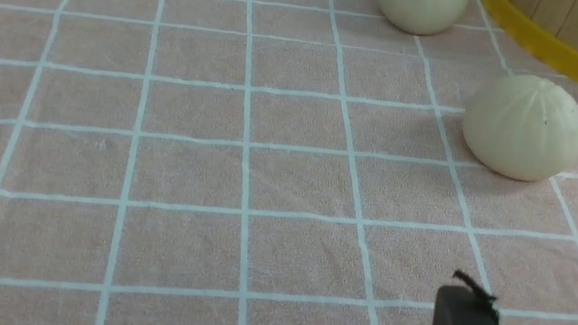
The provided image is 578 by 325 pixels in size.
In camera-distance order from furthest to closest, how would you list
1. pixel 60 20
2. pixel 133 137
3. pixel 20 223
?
pixel 60 20
pixel 133 137
pixel 20 223

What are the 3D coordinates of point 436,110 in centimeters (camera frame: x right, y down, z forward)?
(7.4, -2.6, 33.6)

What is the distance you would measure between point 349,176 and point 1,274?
14.4 centimetres

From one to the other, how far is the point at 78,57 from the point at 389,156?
0.152 m

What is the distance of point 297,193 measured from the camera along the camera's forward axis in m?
0.277

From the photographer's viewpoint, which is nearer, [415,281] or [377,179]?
[415,281]

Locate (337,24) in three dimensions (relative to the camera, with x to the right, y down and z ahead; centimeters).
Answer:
(2.7, -7.8, 37.6)

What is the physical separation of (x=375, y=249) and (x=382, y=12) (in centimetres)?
17.9

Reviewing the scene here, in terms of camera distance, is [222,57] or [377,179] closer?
[377,179]

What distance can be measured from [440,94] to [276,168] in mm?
109

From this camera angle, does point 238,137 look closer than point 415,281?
No

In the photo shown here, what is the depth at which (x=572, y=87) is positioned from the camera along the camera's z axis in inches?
14.59

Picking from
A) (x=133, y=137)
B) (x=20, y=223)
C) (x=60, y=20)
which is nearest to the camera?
(x=20, y=223)

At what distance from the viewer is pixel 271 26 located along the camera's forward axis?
0.362 metres

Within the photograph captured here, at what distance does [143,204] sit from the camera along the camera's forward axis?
0.849 ft

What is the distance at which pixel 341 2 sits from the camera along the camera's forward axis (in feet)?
1.286

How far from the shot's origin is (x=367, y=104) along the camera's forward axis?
1.079 ft

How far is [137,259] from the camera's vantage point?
240 millimetres

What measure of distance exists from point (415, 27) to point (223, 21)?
108mm

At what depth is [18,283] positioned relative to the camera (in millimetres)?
225

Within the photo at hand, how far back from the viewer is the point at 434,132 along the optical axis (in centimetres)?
32.2

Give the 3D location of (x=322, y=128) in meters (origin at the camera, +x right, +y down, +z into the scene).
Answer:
(0.016, -0.016, 0.310)

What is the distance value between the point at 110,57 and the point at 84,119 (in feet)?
0.147
